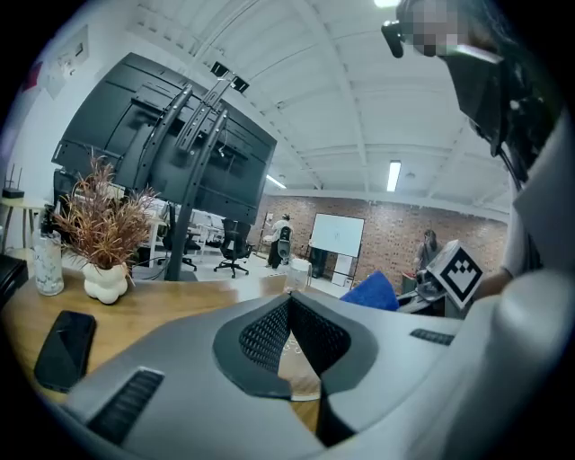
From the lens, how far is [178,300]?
0.269 metres

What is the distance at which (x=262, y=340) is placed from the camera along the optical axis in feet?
0.226

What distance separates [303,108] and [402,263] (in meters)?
3.811

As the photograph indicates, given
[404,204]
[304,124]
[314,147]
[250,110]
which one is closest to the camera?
[250,110]

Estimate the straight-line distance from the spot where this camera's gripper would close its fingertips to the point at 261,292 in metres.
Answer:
0.435

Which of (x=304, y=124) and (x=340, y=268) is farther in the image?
(x=340, y=268)

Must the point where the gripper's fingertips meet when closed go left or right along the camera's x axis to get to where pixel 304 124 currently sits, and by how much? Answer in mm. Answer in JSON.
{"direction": "right", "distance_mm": 252}

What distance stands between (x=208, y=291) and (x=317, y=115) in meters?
2.440

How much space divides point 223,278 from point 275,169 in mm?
3073

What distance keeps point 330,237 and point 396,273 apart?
6.293 feet

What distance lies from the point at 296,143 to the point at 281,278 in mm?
2693

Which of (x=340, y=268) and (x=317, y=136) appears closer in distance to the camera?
(x=317, y=136)

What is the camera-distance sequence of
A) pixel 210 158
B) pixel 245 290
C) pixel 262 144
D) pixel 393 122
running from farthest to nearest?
pixel 393 122 → pixel 262 144 → pixel 210 158 → pixel 245 290

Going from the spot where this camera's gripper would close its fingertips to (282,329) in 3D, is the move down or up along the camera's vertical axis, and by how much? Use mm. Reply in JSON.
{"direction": "down", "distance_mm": 21}

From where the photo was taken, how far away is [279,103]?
1588 millimetres

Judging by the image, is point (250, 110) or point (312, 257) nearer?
point (250, 110)

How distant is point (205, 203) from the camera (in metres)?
0.604

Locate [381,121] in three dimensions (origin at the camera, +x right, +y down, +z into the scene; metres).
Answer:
(1.341, -1.554, 1.430)

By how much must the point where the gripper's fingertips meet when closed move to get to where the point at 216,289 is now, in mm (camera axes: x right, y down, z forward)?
(-249, 149, 288)

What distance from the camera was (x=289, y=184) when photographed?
4.344 meters

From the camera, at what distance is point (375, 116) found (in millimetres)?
1382

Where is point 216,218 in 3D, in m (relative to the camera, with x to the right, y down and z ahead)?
(-1.524, -0.213, 2.654)

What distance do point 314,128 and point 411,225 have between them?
10.345 ft

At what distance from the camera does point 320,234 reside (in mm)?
3163

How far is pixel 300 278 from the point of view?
44.3cm

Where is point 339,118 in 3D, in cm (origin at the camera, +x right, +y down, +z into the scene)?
(75.6, -166.0, 163.1)

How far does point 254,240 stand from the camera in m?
4.473
